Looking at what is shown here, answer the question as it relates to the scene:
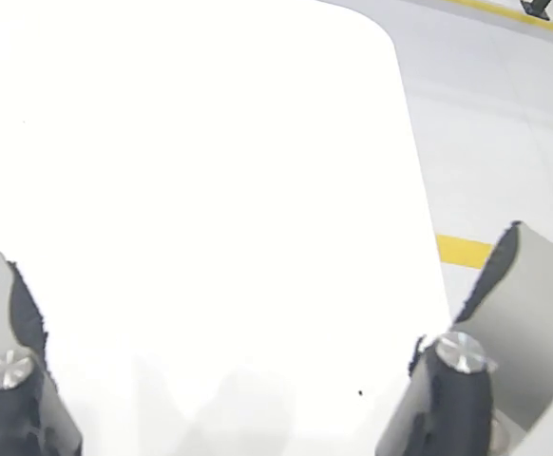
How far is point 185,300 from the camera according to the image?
232 millimetres

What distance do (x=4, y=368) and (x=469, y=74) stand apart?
2075 mm

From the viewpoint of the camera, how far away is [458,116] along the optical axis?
1703mm

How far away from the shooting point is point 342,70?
383mm

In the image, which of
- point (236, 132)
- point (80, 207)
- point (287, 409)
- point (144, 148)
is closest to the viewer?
point (287, 409)

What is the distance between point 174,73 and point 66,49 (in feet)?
0.261

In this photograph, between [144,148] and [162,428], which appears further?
[144,148]

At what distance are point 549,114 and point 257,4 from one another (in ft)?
5.935

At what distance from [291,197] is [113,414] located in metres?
0.162

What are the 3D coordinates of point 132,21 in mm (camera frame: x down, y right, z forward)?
(-164, -113, 354)

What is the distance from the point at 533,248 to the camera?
0.103 m

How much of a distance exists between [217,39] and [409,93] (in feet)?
4.884

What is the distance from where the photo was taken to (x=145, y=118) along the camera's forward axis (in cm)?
29.8

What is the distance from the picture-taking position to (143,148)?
282 mm

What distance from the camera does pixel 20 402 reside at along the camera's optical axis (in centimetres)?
7.4

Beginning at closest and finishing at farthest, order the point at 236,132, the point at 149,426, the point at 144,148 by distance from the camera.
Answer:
the point at 149,426 → the point at 144,148 → the point at 236,132

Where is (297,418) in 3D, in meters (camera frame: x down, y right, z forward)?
(0.090, 0.010, 0.213)

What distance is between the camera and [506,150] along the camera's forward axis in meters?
1.647

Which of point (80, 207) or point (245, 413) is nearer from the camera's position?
point (245, 413)

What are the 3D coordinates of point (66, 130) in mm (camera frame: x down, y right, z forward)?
(-61, -131, 276)

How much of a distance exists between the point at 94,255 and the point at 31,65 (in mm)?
161

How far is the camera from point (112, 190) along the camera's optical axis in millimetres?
259

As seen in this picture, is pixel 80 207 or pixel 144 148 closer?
pixel 80 207
